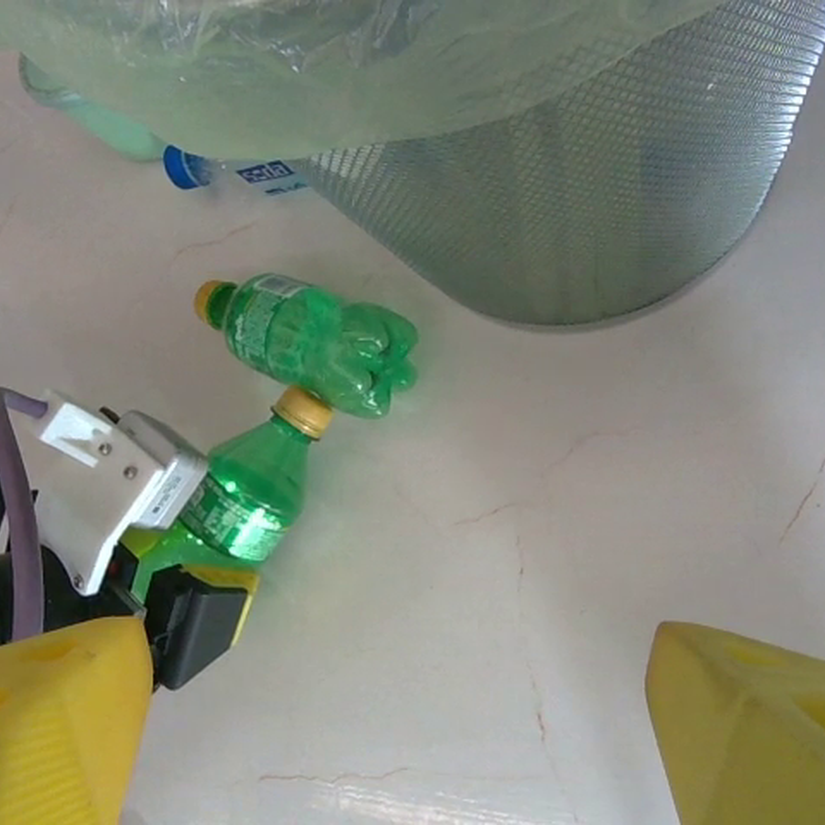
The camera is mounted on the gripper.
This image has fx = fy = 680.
right shift needed to reach the crushed green bottle at (317,344)?
no

How far should the end effector advance along its axis to be level with the crushed green bottle at (317,344)?
272 mm or so.

